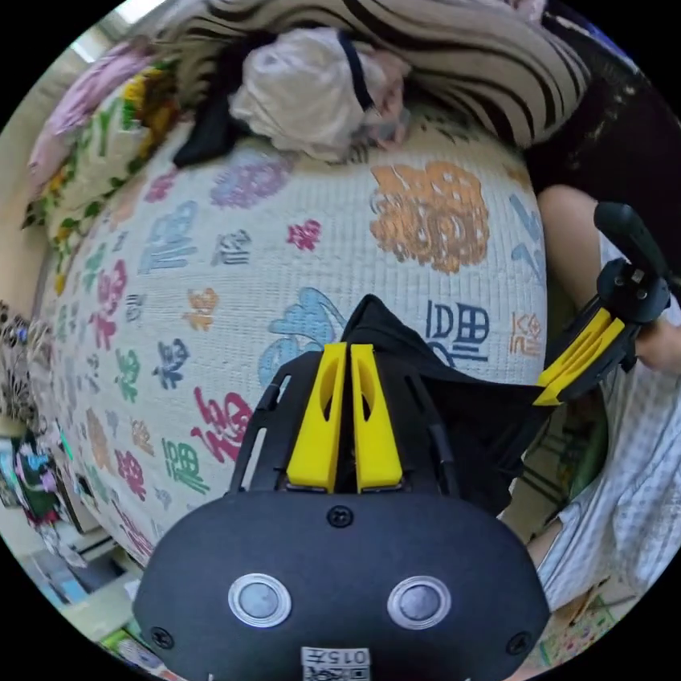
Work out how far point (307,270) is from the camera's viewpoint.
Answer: Looks like 10.9 inches.
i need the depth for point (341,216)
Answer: Roughly 10.9 inches.
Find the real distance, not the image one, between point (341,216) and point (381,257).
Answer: About 3.2 inches apart.
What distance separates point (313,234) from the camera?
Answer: Approximately 11.0 inches.
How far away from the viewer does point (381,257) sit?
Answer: It's about 10.4 inches away.
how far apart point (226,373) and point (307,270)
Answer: Estimated: 6.9 inches.
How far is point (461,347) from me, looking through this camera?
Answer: Approximately 9.7 inches.
